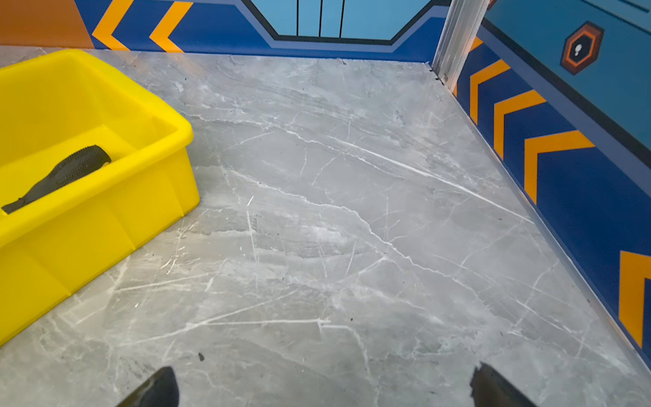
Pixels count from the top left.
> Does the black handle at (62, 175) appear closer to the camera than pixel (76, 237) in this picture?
no
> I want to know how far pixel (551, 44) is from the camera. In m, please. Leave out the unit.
0.356
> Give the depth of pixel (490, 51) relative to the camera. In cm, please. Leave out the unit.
46.1
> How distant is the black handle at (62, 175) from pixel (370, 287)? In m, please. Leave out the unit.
0.267
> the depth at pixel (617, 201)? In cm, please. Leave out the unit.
28.7
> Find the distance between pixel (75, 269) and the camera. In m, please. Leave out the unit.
0.199
